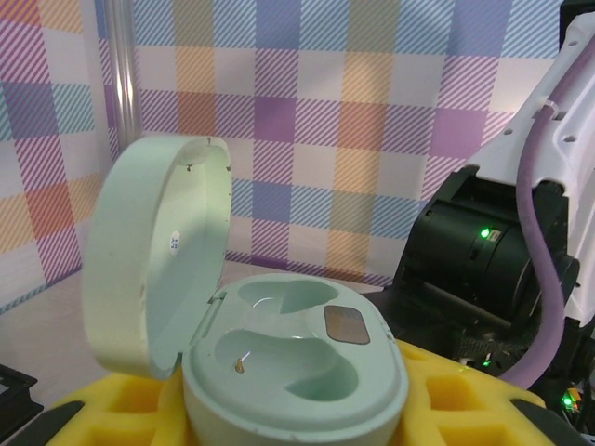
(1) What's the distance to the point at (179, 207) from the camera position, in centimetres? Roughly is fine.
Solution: About 9 cm.
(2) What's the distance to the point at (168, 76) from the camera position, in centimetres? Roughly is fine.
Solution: About 77 cm.
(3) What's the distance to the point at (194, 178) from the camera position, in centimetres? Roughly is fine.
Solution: About 9 cm.
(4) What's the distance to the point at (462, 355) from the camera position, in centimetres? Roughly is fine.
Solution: About 19 cm.
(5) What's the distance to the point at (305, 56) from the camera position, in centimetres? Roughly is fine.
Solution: About 69 cm.
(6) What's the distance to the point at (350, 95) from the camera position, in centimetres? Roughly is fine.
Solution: About 70 cm.
